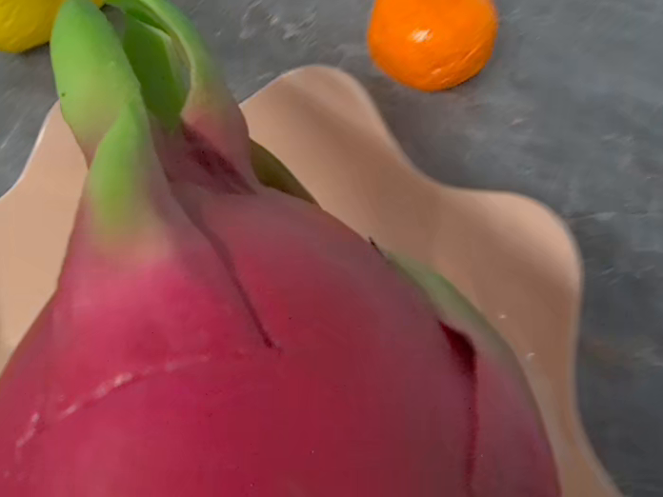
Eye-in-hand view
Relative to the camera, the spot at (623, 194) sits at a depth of 30 cm.
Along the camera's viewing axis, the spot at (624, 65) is 33 cm out.
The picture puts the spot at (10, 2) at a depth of 31 cm.
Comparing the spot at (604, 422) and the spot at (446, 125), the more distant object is the spot at (446, 125).
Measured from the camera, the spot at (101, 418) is 7 cm away.
